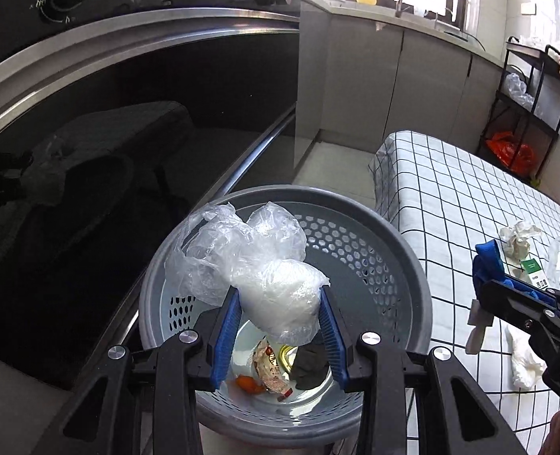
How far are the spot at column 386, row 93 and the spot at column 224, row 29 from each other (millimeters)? 1012 mm
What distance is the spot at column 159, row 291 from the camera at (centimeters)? 20.1 cm
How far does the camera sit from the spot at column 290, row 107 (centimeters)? 69.7 cm
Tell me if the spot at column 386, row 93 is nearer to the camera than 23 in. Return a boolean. false
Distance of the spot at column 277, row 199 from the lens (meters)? 0.291 m
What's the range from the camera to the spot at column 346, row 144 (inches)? 50.7 in
